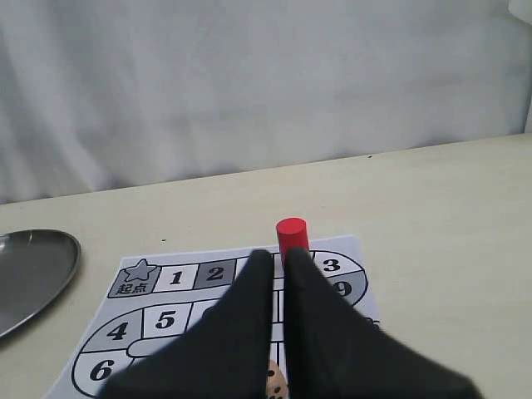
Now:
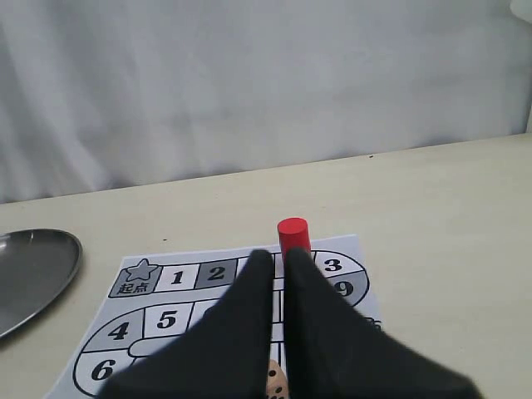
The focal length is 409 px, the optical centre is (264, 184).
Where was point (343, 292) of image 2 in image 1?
[342, 292]
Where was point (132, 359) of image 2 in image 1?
[131, 359]
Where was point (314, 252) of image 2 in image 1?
[313, 252]
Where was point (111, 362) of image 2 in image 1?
[110, 363]
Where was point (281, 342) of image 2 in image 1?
[280, 342]
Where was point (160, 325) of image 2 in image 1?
[158, 325]
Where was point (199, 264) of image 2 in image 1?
[198, 265]
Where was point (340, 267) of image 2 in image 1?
[338, 267]
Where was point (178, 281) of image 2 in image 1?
[177, 281]
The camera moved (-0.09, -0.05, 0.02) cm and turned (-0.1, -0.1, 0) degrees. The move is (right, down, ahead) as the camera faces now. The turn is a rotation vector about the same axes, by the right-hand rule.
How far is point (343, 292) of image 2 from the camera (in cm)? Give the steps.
Match in image 1: (342, 292)
Lens distortion: small
With the camera's turn undone = (342, 292) rotated by (0.1, 0.1, 0) degrees = (343, 291)
Disparity in y = 291 - 292 = -1 px, too small to triangulate
Depth by eye: about 42.2 cm
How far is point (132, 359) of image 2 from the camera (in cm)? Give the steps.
Match in image 1: (131, 359)
Lens distortion: small
With the camera's turn undone = (131, 359) rotated by (0.1, 0.1, 0) degrees = (132, 358)
Disparity in y = 358 - 359 = -1 px, too small to triangulate
Depth by eye: about 38.8 cm
